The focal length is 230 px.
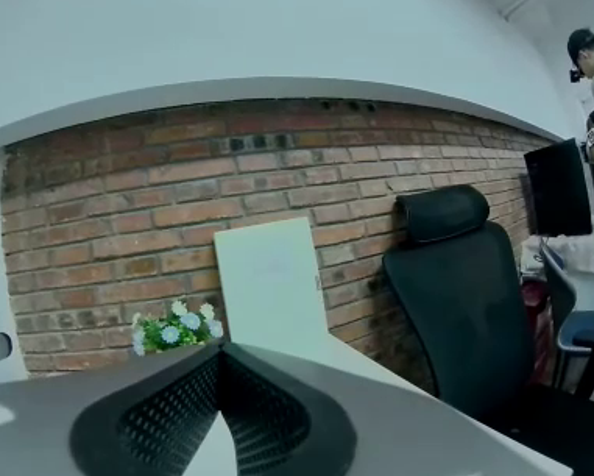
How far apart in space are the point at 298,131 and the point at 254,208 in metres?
0.27

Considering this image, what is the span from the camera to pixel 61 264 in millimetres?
395

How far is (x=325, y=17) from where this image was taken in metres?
0.57

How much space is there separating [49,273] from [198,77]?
62.5 cm

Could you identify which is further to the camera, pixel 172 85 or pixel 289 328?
pixel 289 328

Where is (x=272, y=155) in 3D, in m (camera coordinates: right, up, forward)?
(-0.062, 0.230, 0.633)

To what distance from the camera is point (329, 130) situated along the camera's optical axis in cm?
71.2

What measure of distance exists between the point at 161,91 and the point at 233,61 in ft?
0.60

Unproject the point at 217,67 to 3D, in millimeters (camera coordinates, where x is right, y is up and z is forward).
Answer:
(-157, 388, 437)

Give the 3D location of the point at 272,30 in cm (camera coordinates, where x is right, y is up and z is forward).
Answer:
(-2.9, 54.1, 49.8)

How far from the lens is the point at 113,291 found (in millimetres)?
449

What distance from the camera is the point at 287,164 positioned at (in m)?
0.65

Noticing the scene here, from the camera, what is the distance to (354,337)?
2.286 feet

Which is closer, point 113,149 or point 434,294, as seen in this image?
point 113,149

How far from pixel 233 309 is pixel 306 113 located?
0.60 m

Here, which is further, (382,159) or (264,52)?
(382,159)

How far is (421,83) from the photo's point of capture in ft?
2.29

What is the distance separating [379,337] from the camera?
0.73m

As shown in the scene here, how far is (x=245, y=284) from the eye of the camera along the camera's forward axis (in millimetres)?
515

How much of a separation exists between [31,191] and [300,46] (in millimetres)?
836

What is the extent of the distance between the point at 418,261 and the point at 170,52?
83.0cm
